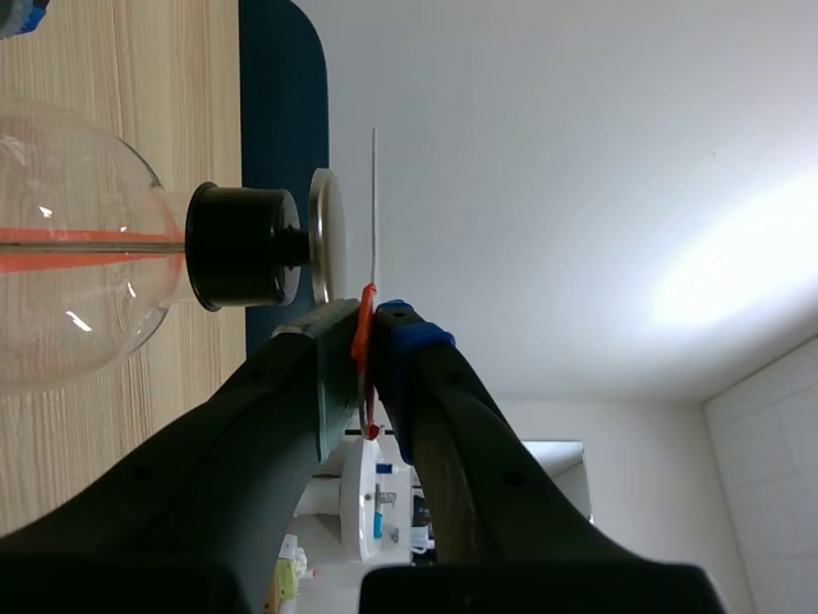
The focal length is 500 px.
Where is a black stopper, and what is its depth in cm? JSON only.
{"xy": [246, 243], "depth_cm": 13.9}
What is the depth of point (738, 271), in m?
1.551
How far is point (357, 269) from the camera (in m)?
1.567
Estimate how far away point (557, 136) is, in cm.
111.1
